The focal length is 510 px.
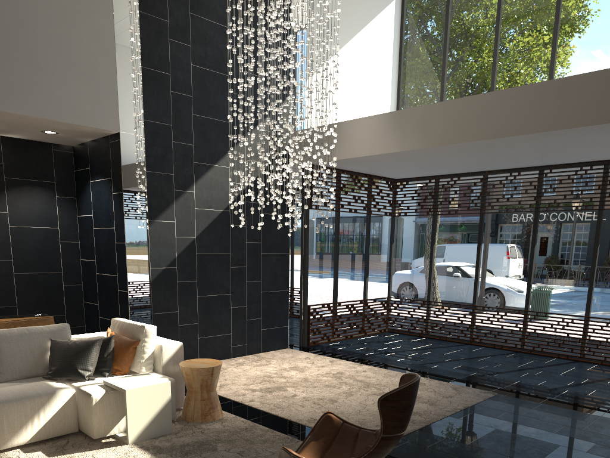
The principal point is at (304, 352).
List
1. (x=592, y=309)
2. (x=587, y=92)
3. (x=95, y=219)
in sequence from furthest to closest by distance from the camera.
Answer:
(x=592, y=309) > (x=95, y=219) > (x=587, y=92)

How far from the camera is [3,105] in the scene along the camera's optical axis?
488 centimetres

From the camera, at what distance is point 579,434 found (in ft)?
15.0

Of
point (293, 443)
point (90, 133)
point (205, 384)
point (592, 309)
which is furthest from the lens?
point (592, 309)

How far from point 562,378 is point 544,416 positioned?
5.78 ft

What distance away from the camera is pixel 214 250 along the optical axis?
269 inches

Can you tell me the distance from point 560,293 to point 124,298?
20.2ft

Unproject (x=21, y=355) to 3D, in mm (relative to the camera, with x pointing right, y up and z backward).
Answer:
(-2446, -27, -4436)

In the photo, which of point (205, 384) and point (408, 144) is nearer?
point (205, 384)

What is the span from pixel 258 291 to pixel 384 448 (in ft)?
16.6

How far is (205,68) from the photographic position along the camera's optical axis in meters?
6.34

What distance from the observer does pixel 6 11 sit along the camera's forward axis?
4779 mm

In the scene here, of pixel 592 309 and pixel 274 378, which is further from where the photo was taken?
pixel 592 309

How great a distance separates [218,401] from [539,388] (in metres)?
3.77

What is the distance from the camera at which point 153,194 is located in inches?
240

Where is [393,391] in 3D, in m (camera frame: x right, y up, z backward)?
(0.45, -0.20, -2.62)

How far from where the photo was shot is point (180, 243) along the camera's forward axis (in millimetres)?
6462

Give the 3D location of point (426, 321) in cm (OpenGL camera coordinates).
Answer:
(220, 57, -927)

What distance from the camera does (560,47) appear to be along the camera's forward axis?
23.7ft

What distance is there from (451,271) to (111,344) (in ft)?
20.1

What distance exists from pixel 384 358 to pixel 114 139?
450 cm

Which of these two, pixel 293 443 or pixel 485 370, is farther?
pixel 485 370

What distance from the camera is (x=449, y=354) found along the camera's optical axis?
311 inches
